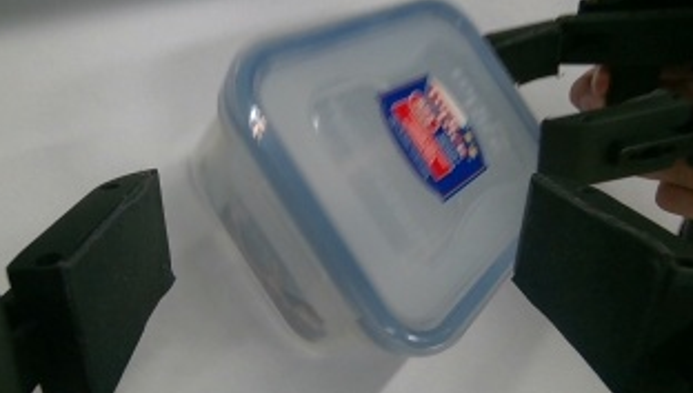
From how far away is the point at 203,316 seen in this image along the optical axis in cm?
13.8

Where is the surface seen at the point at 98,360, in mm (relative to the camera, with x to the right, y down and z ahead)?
(-40, 26, 73)

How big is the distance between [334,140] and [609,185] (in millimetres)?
275

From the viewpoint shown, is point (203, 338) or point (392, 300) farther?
point (203, 338)

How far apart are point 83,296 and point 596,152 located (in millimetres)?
146

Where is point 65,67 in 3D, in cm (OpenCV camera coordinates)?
(-8.6, -4.0, 14.2)

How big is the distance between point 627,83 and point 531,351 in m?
0.124

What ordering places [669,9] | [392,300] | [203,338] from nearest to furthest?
[392,300], [203,338], [669,9]

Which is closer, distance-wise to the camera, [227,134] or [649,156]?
[227,134]

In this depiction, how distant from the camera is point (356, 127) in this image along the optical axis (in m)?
0.130

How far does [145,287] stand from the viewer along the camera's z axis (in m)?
0.093

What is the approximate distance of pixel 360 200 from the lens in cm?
12.1

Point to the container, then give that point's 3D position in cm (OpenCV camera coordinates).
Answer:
(374, 169), at (0.7, -0.7, 12.7)

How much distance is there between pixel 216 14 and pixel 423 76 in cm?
8.7

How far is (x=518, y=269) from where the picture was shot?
109 millimetres

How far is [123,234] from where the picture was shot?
3.28 inches

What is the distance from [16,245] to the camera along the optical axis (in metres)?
0.116

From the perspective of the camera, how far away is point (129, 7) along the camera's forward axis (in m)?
0.164
